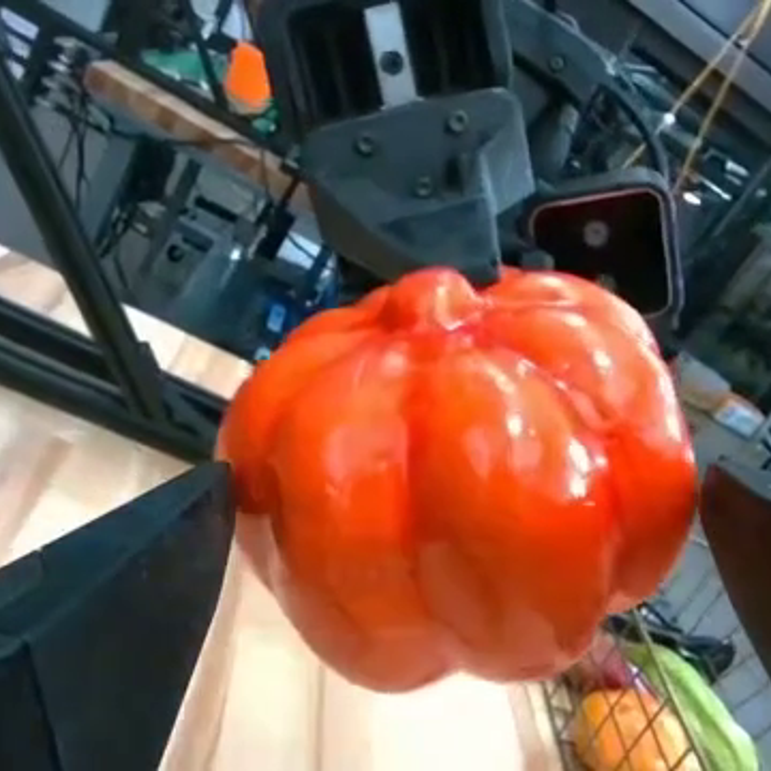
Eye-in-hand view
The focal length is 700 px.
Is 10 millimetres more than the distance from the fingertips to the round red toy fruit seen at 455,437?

no

